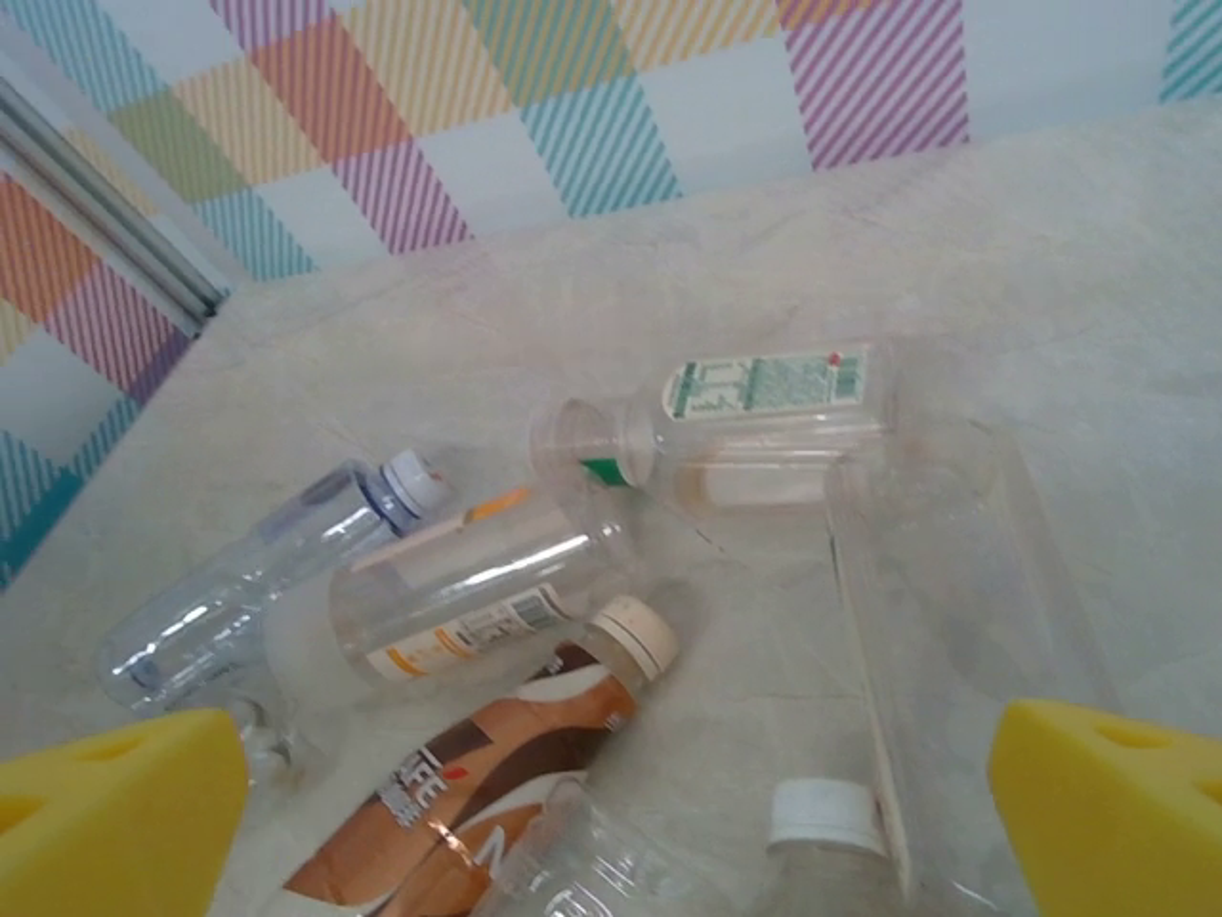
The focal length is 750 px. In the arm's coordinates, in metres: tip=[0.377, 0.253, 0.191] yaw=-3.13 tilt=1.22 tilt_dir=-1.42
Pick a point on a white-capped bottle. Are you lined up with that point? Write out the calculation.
White-capped bottle: pixel (818, 822)
Where the gripper would land if it went straight down: below the image
Error right in the image: about 0.005 m
Error up in the image: about 0.025 m
Image right, in the arm's axes = (cos(yaw), sin(yaw)) = (cos(-3.13), sin(-3.13)) = (-1.000, -0.012)
Image up, in the arm's axes = (-sin(yaw), cos(yaw)) = (0.012, -1.000)
Move = error right * image right + error up * image up = 0.005 * (-1.000, -0.012) + 0.025 * (0.012, -1.000) = (-0.005, -0.025) m
Target = tip + move = (0.377, 0.253) + (-0.005, -0.025) = (0.372, 0.228) m
Length of the move = sqrt((-0.005)^2 + (-0.025)^2) = 0.025 m
Lined up (within 0.02 m)? 0.025 >= 0.02, so no
